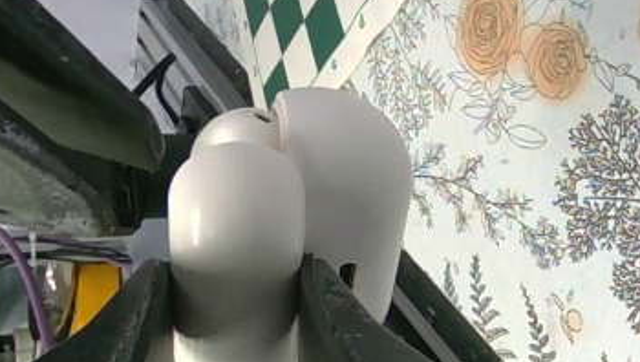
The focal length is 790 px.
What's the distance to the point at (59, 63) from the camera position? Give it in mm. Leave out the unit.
146

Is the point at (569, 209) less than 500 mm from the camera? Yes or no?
Yes.

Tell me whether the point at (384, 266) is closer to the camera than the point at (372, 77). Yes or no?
Yes.

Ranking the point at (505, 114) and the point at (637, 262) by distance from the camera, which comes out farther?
point at (505, 114)

